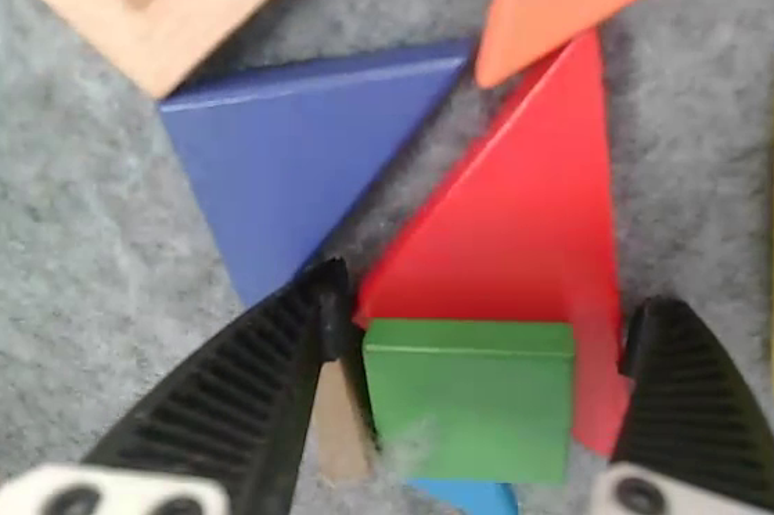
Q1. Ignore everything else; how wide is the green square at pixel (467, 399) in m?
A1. 0.037 m

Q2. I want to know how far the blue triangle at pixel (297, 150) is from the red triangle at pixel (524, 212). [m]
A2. 0.038 m

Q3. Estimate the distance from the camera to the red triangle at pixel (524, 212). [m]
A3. 0.102 m

